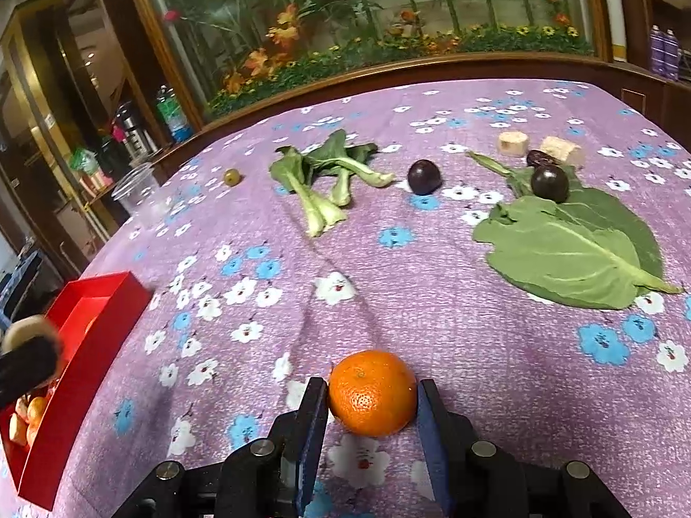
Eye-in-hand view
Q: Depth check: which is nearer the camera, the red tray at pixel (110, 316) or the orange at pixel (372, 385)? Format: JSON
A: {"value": "orange"}
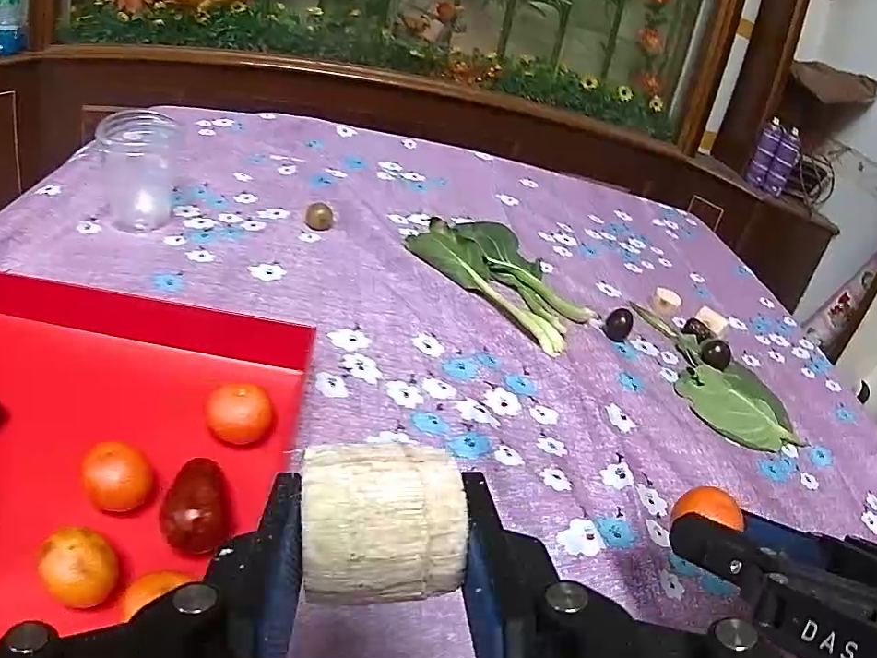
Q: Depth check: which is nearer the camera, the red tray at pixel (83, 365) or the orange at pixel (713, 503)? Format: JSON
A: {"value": "orange"}
